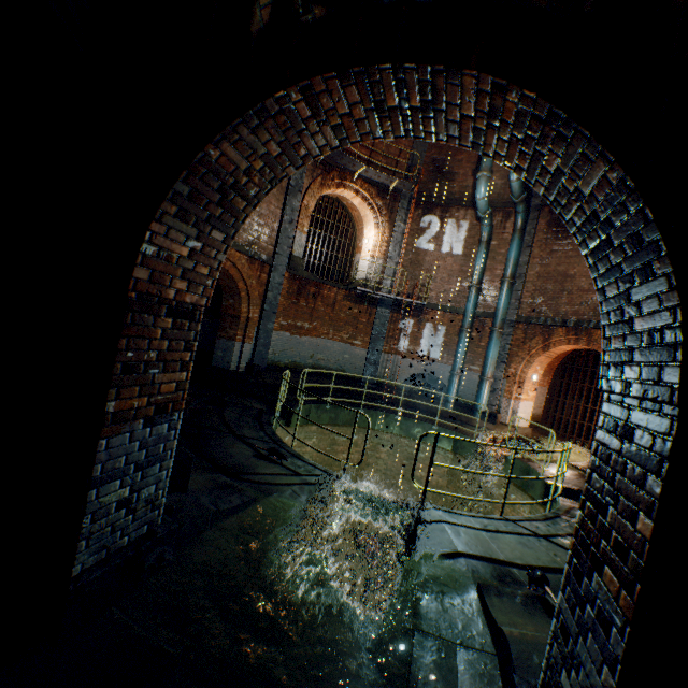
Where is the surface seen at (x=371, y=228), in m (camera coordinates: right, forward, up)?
(1.31, 16.44, 5.52)

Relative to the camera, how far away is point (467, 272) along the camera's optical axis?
1596 centimetres

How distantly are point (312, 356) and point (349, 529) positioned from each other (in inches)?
429

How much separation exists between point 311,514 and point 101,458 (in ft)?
10.3

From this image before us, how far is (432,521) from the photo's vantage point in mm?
5312

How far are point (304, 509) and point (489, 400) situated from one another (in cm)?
1199

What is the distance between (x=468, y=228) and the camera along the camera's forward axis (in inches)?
632

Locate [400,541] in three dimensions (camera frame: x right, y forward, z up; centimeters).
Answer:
(86, 524, -301)

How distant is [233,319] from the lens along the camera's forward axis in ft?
42.9

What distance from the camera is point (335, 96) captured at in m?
2.20

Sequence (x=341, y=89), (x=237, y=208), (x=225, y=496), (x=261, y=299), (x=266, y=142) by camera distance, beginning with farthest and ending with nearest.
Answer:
(x=261, y=299), (x=225, y=496), (x=237, y=208), (x=266, y=142), (x=341, y=89)

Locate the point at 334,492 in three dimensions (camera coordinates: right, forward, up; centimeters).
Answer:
(-15, 568, -246)

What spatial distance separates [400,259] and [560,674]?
50.9ft

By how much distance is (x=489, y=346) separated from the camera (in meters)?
14.7

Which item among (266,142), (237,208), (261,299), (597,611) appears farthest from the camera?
(261,299)

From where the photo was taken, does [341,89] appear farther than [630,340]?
Yes

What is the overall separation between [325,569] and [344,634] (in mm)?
858

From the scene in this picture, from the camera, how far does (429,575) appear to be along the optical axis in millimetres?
4055

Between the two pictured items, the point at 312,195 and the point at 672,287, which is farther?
the point at 312,195

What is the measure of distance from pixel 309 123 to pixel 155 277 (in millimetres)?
1575

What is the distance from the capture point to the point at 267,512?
15.1 feet

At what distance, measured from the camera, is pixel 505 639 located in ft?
9.53

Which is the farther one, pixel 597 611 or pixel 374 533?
pixel 374 533
